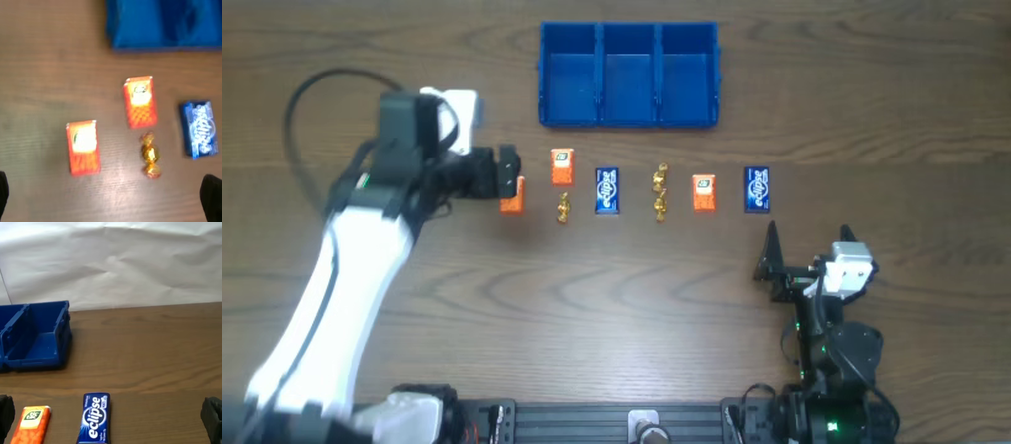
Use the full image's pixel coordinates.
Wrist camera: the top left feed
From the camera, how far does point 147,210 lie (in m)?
0.266

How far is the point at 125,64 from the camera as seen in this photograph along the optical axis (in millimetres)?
288

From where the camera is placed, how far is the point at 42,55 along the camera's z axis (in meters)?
0.263

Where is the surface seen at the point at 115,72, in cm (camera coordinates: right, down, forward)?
(0.5, -5.4, 28.2)

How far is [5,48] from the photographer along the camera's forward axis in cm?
25.3

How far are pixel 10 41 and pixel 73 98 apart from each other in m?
0.112

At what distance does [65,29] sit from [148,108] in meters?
0.159

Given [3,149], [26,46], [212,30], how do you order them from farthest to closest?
[212,30] > [26,46] > [3,149]

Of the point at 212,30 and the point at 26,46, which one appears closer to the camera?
the point at 26,46

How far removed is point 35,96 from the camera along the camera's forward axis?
0.832 ft

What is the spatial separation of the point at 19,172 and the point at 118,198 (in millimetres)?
128

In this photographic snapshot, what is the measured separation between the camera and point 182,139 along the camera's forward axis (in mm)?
291

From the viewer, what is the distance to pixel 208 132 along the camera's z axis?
0.899 feet

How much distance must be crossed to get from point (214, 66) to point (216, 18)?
2.69 inches

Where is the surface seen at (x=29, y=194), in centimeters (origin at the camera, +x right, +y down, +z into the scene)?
(-10.0, 10.1, 23.7)

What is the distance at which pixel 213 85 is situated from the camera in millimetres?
314
